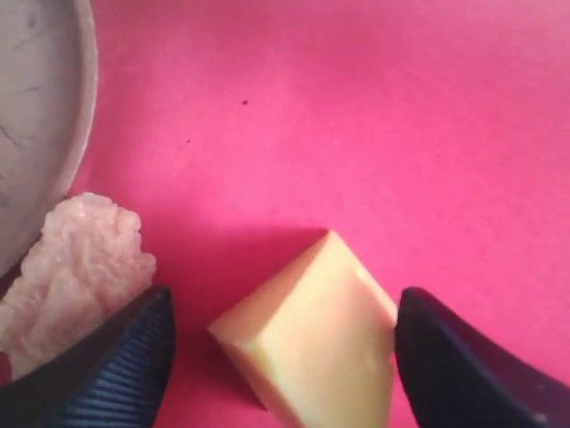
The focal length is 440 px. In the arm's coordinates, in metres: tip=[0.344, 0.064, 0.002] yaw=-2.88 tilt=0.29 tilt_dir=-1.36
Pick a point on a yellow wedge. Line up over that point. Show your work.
Yellow wedge: at (312, 343)
Going straight down, the gripper lands at: (288, 320)
Gap right in the picture ≈ 0.005 m
Gap up in the picture ≈ 0.002 m
Picture right, in the arm's axes = (cos(yaw), sin(yaw)) = (cos(-2.88), sin(-2.88)) = (-0.966, -0.259)
Picture up, in the arm's axes = (-sin(yaw), cos(yaw)) = (0.259, -0.966)
Move = gap right × picture right + gap up × picture up = 0.005 × (-0.966, -0.259) + 0.002 × (0.259, -0.966) = (-0.004, -0.003) m
Goal = tip + move = (0.344, 0.064) + (-0.004, -0.003) = (0.340, 0.061) m
Length of the move = √((-0.004)² + (-0.003)²) = 0.005 m
Lined up already (within 0.02 m)? 0.005 < 0.02, so yes
